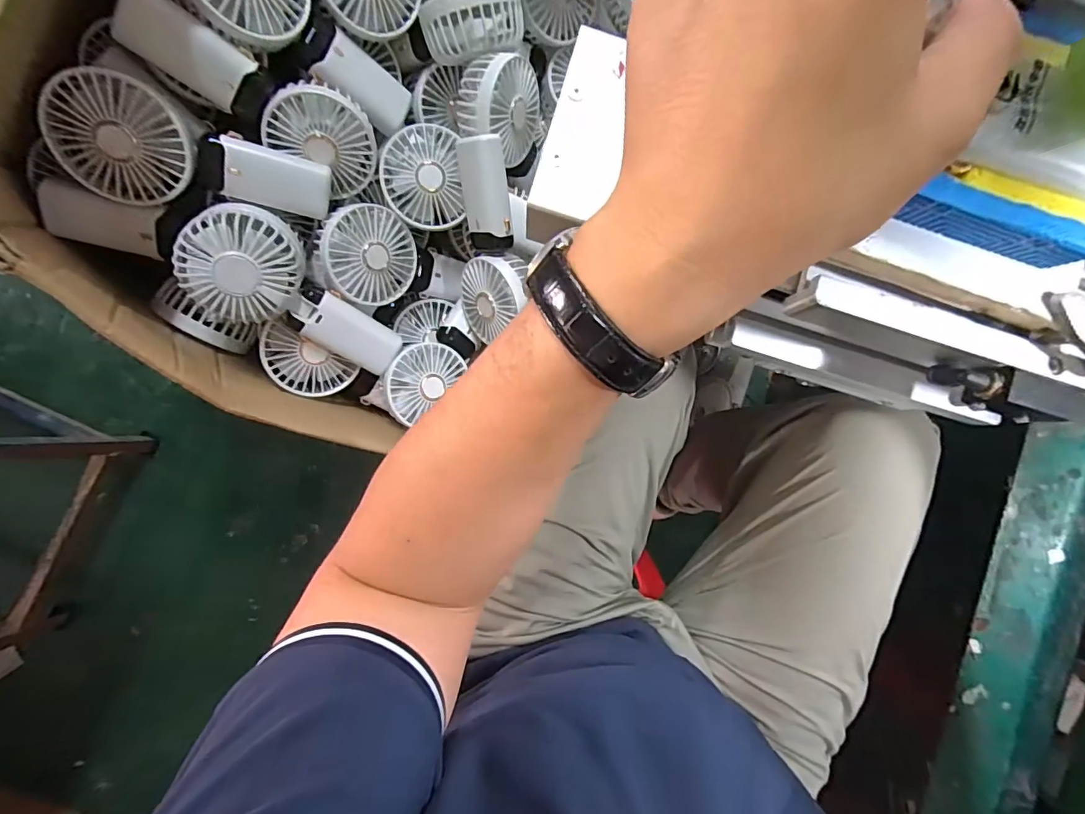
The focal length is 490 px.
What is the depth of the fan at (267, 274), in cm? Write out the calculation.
Endpoints: (170, 261), (402, 342)
Actual size ≈ 21.4 cm
Apparent size = √((402 − 170)² + (342 − 261)²) = 246 px
Distance = focal length × actual size ÷ apparent size = 490 × 21.4 ÷ 246 = 42.6 cm
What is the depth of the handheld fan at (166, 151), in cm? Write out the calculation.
Endpoints: (42, 88), (322, 217)
Actual size ≈ 24.0 cm
Apparent size = √((322 − 42)² + (217 − 88)²) = 308 px
Distance = focal length × actual size ÷ apparent size = 490 × 24.0 ÷ 308 = 38.2 cm
